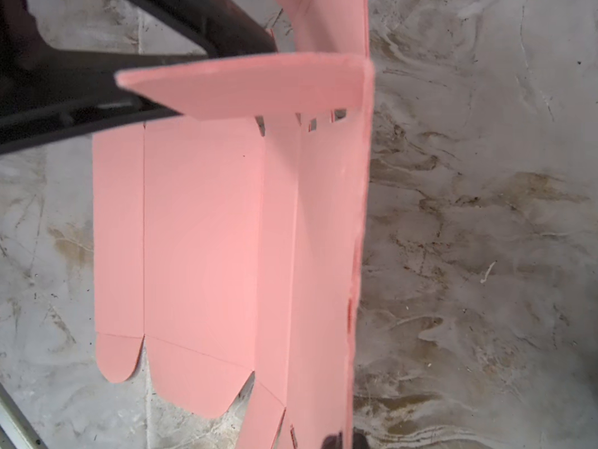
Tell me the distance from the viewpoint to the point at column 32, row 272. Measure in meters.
Looking through the camera, the point at column 32, row 272 is about 0.328 meters away.
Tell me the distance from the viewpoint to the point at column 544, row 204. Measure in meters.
Looking through the camera, the point at column 544, row 204 is about 0.266 meters away.
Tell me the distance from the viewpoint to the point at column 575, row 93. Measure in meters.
Looking through the camera, the point at column 575, row 93 is about 0.281 meters away.
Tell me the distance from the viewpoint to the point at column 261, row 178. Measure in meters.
Looking through the camera, the point at column 261, row 178 is about 0.230 meters away.
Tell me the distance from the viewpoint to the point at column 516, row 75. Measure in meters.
Looking through the camera, the point at column 516, row 75 is about 0.293 meters away.
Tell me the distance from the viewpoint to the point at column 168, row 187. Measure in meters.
Looking through the camera, the point at column 168, row 187 is about 0.260 meters away.
